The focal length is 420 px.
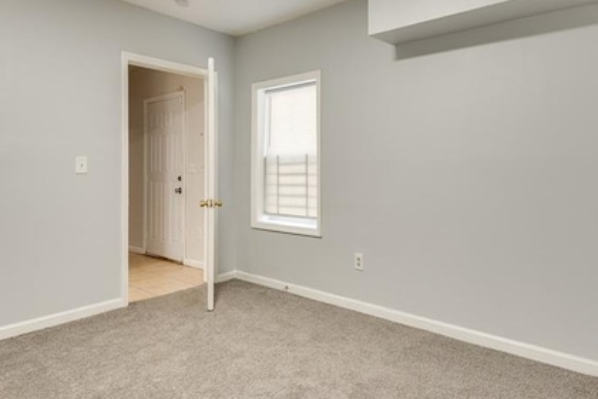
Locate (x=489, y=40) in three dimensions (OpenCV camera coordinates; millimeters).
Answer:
(1253, -1045, 2588)

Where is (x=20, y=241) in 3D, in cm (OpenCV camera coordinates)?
(-194, 28, 306)

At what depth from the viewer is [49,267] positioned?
3216mm

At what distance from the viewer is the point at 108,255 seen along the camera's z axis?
11.6 feet

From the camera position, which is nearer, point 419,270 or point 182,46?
point 419,270

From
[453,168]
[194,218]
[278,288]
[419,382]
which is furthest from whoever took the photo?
[194,218]

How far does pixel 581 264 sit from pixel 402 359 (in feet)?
3.88

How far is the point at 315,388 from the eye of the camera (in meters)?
2.31

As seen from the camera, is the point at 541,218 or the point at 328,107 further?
the point at 328,107

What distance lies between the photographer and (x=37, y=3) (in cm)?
300

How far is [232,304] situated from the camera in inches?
145

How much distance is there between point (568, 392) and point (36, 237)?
3493 millimetres

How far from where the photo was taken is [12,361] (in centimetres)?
269

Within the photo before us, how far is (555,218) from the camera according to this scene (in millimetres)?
2419

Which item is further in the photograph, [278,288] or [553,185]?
[278,288]

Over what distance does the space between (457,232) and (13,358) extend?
2920 millimetres

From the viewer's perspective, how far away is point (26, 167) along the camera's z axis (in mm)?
3046

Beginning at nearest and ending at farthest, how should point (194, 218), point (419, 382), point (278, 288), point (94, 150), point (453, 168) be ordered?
point (419, 382), point (453, 168), point (94, 150), point (278, 288), point (194, 218)

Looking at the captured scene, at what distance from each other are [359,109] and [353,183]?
612mm

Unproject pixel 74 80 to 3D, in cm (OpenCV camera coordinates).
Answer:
(-173, -93, 324)

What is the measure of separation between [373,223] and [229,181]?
1.78 meters

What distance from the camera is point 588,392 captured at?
218 cm

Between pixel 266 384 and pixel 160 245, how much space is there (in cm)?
371
